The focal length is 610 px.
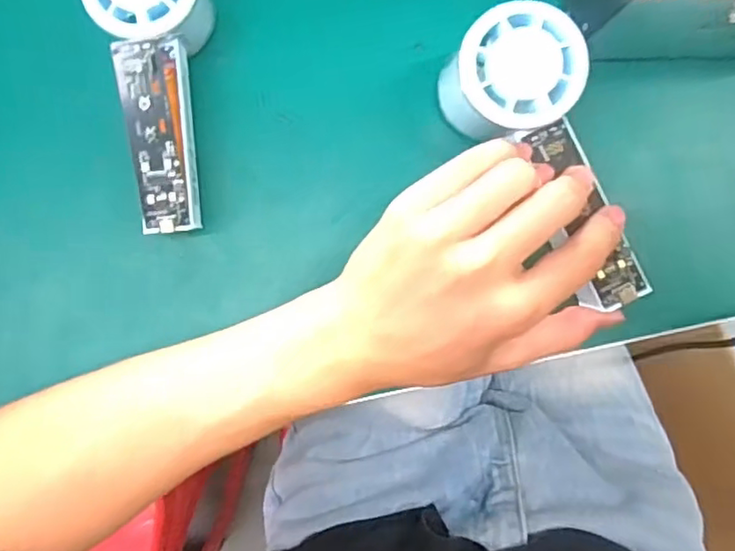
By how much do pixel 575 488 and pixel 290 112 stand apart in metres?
0.35

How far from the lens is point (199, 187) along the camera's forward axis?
1.045ft

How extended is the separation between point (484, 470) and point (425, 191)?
289 mm

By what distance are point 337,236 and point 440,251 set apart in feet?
0.31

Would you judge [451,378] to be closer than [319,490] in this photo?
Yes

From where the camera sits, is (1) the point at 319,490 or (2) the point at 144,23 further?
(1) the point at 319,490

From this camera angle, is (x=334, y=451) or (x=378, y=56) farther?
(x=334, y=451)

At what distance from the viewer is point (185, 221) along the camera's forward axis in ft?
0.98

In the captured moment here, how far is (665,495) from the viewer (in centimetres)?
50.2

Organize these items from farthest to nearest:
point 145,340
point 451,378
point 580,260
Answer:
1. point 145,340
2. point 451,378
3. point 580,260

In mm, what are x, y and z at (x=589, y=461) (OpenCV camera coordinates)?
(167, 141, 504)

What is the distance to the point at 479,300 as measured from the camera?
259mm

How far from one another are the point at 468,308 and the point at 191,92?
187mm

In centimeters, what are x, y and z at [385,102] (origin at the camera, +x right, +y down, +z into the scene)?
(1.0, -10.1, 35.2)

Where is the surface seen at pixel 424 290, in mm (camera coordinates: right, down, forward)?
(23, 6, 264)

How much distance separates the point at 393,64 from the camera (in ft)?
1.17

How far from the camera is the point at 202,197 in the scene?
1.054ft

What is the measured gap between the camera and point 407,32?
0.36 meters

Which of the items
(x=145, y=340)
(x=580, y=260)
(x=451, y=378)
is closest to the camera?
(x=580, y=260)

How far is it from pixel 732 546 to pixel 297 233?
71.6cm

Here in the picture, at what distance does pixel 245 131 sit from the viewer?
33.2 centimetres

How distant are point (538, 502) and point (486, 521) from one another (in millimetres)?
49

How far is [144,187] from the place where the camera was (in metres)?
0.29
